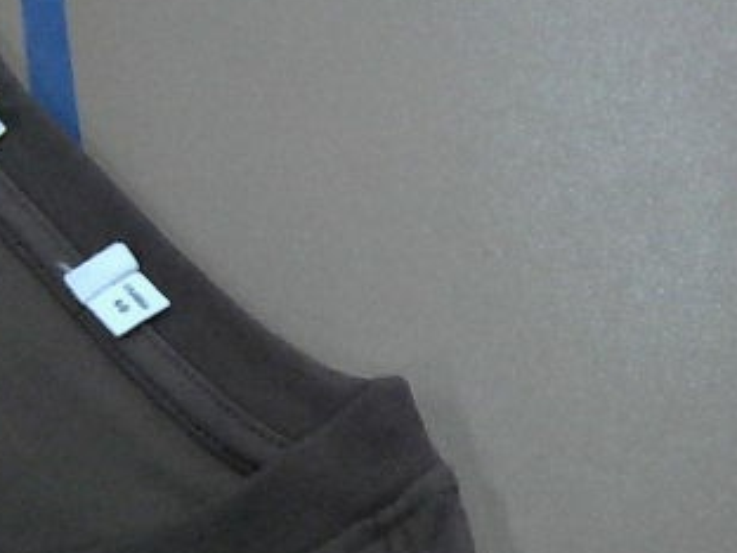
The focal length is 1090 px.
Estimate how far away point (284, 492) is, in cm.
18.8
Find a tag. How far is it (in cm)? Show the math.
Location: (112, 284)
Edges: (89, 311), (140, 272)
Size in the image = √((140 - 89)² + (311 - 272)²) = 64 px
Actual size ≈ 1.2 cm
Distance = focal length × actual size / size in the image = 1090 × 1.2 / 64 = 20.4 cm
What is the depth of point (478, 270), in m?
0.21
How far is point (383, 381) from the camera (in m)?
0.20
